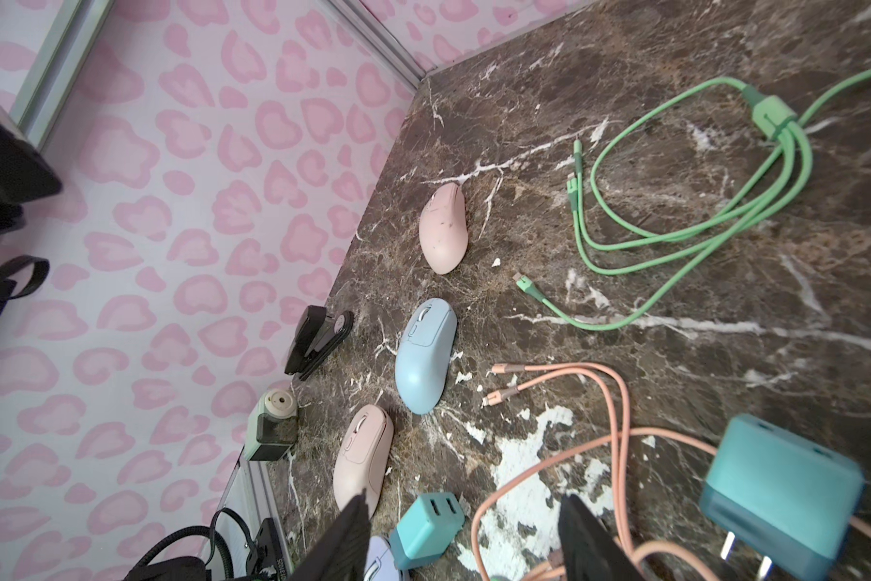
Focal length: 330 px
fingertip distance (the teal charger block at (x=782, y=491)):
144 mm
